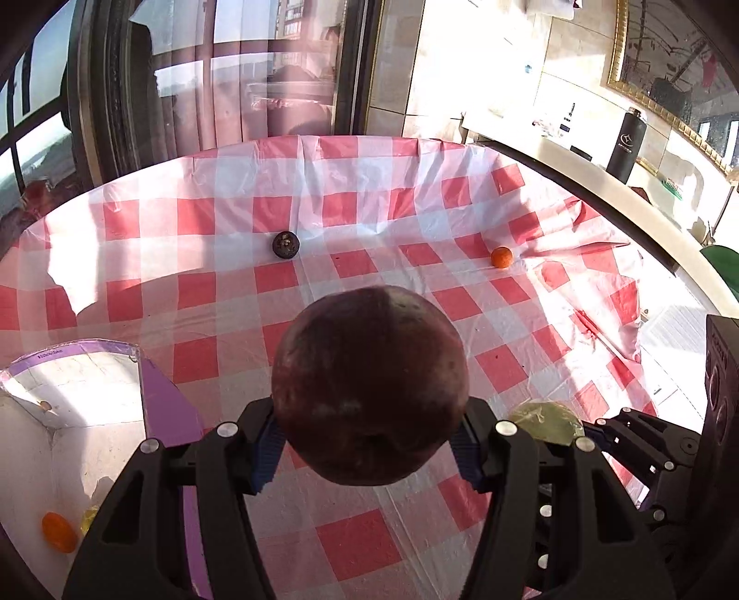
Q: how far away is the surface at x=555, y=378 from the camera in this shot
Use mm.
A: It's about 308 mm away.
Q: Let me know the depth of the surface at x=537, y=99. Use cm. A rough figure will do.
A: Looks like 65 cm.
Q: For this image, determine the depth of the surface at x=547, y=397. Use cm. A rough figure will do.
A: About 29 cm.
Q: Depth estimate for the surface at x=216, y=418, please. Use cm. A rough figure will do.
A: Somewhere near 23 cm.
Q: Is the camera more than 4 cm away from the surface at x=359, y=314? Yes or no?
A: Yes
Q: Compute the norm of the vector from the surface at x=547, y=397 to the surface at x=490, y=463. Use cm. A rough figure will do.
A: They're about 30 cm apart.
